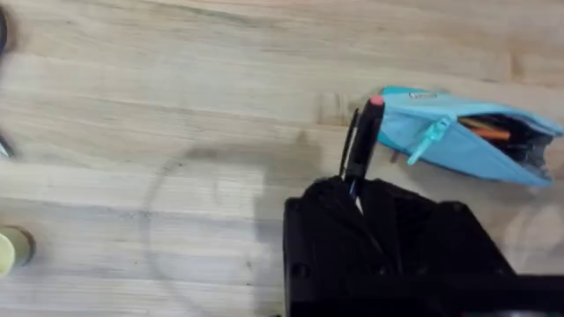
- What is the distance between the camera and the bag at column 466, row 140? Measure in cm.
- 37.3 centimetres
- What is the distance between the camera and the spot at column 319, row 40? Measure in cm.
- 44.7 centimetres
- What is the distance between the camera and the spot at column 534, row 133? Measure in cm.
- 41.6 centimetres
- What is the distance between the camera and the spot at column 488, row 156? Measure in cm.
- 37.3 centimetres
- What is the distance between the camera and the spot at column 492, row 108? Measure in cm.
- 36.0 centimetres
